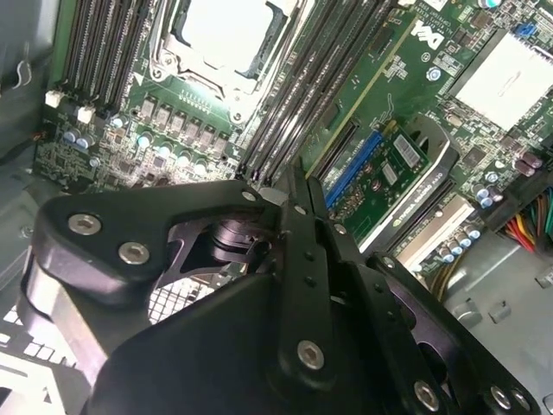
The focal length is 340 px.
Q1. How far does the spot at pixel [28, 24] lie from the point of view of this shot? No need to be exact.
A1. It's about 19 centimeters away.

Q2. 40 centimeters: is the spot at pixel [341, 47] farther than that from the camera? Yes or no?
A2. no

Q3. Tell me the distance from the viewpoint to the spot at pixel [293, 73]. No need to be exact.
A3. It's 21 centimeters away.

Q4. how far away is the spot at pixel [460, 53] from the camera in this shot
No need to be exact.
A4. It's roughly 20 centimeters from the lens.

